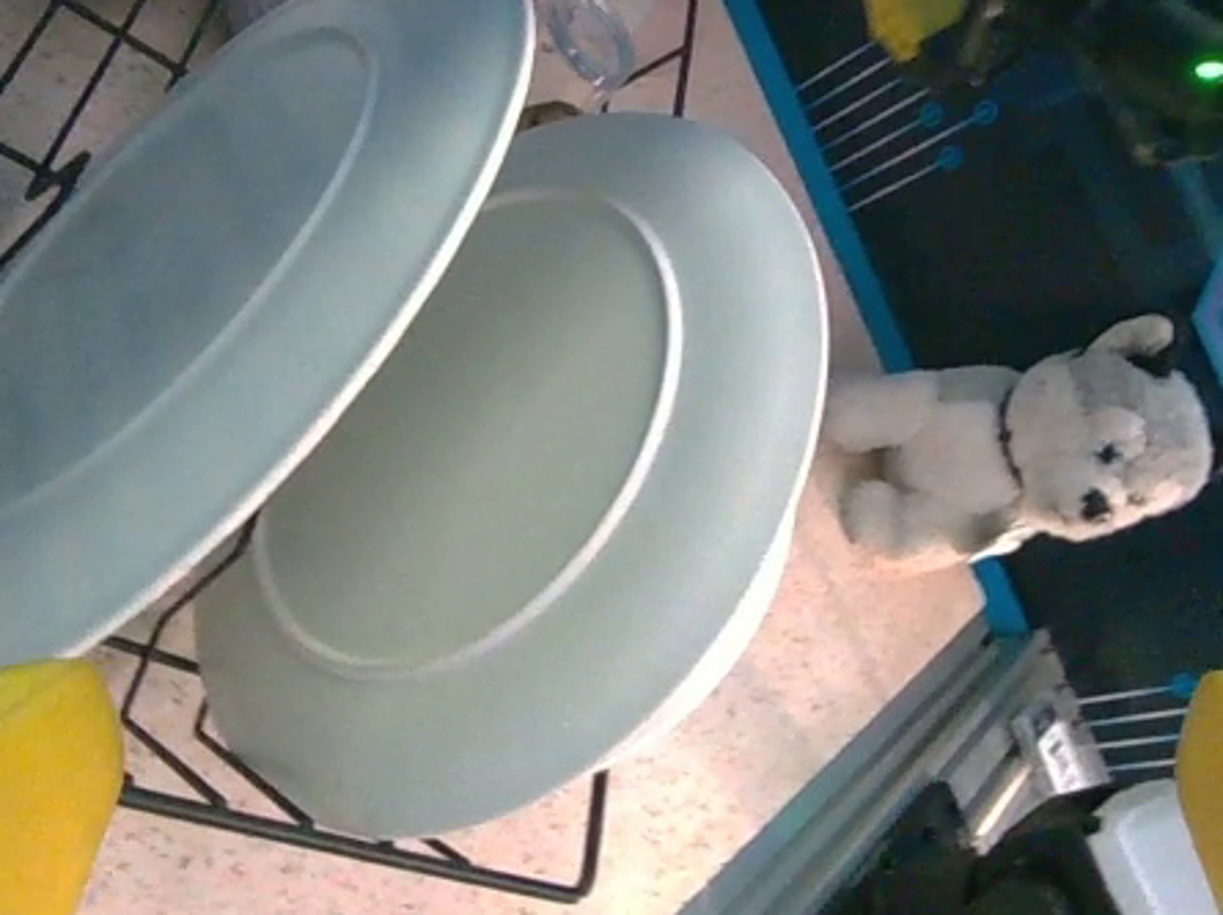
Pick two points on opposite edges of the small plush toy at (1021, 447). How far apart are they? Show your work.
True size ≈ 22.3 cm
Endpoints: (849, 484), (1201, 409)
Apparent size = sqrt((1201 - 849)^2 + (484 - 409)^2) = 360 px
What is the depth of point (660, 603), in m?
0.27
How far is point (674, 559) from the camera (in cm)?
27.7
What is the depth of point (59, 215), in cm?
34.7
